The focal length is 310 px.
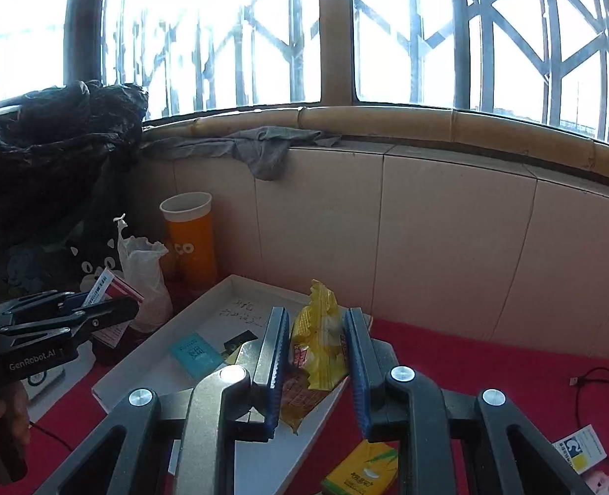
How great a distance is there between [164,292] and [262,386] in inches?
15.92

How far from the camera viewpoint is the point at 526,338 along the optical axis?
354 millimetres

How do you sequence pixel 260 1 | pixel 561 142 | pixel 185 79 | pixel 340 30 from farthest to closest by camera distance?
pixel 185 79, pixel 260 1, pixel 340 30, pixel 561 142

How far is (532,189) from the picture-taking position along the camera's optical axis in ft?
0.94

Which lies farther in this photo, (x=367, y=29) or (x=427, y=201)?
(x=367, y=29)

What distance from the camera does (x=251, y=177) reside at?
0.46 meters

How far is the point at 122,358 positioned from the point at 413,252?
1.441ft

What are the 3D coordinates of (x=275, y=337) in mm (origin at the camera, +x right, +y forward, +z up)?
(-10, 96, -29)

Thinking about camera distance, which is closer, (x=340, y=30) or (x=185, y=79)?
(x=340, y=30)

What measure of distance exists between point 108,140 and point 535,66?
2.605ft

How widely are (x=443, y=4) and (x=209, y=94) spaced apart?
0.56 metres

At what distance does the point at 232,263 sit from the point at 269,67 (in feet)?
1.36

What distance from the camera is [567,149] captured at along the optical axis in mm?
270

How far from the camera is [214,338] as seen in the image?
427mm

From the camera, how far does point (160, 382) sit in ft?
1.14

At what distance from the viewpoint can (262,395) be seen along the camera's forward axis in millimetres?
73

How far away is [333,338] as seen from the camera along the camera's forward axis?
0.331 ft

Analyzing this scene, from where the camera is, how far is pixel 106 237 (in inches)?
19.17

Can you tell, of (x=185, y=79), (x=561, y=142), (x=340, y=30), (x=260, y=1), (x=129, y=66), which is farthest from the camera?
(x=129, y=66)

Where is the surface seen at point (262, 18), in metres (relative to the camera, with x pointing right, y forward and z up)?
(-0.095, 0.519, 0.493)

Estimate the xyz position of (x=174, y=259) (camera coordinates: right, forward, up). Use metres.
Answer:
(-0.225, 0.495, -0.022)

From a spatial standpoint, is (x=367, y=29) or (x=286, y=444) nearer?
(x=286, y=444)

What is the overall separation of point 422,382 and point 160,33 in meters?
0.96
